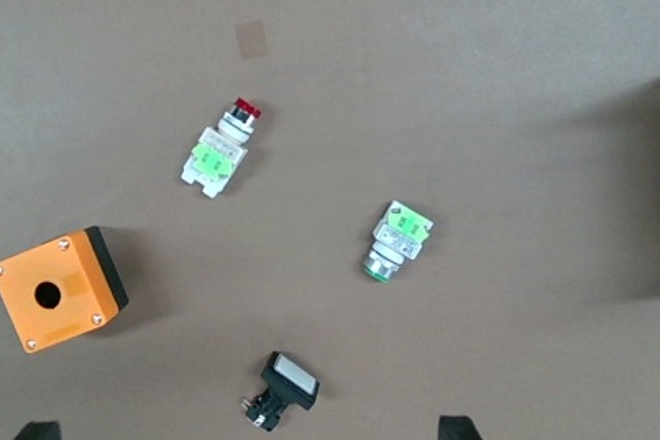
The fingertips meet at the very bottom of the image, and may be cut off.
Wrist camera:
The side offset from the fingertips to the orange box at (61, 288) works out to 17.2 cm left.
Counting only the direction the gripper points, the orange box at (61, 288) is ahead of the jaw tips by 32.8 cm.
